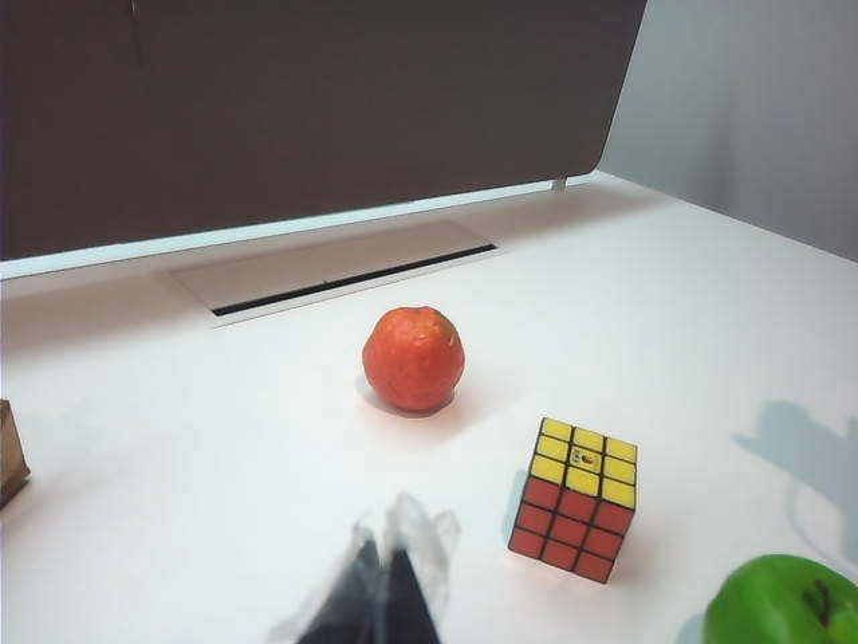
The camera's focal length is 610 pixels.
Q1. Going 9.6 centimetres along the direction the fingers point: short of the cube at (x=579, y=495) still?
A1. yes

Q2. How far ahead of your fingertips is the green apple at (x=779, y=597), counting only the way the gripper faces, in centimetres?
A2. 11.0

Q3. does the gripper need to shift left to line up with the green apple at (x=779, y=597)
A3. no

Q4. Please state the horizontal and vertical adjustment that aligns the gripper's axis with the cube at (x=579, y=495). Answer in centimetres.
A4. right 8.1, down 15.5

